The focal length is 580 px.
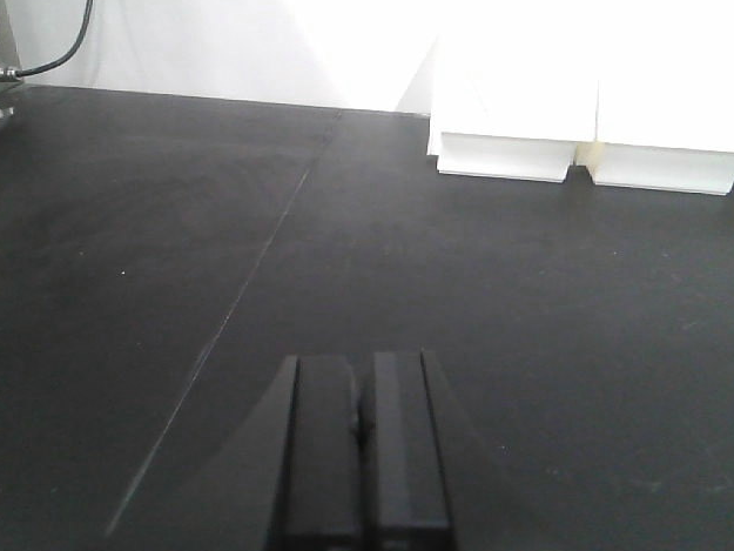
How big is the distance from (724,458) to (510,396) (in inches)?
4.26

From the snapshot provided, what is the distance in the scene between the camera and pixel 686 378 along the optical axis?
0.356 m

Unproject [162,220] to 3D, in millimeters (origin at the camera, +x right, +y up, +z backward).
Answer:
(-176, 48, -497)

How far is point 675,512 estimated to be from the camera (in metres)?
0.277

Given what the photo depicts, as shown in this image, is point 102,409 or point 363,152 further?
point 363,152

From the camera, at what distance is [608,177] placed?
587 mm

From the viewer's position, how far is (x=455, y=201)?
55.0cm

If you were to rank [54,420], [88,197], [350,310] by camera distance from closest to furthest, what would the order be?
[54,420]
[350,310]
[88,197]

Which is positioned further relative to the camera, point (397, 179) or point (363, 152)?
point (363, 152)

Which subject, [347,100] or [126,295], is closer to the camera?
[126,295]

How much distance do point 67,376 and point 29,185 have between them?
0.971 ft

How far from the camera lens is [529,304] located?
16.20 inches

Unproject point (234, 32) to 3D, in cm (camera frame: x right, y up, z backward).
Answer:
(-17.8, 32.6, -76.5)

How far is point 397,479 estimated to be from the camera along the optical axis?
3.12 inches

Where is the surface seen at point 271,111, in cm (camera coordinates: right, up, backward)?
(-12.7, 22.1, -76.8)

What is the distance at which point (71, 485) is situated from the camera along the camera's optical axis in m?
0.273

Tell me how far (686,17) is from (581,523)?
25.93 inches

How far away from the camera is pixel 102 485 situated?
0.900ft

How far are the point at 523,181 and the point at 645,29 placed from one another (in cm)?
29.0

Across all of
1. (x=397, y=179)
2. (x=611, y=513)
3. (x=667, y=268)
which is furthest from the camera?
(x=397, y=179)

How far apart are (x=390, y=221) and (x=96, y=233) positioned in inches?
9.67

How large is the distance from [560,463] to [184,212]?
368 mm

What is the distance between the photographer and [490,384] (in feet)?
1.121
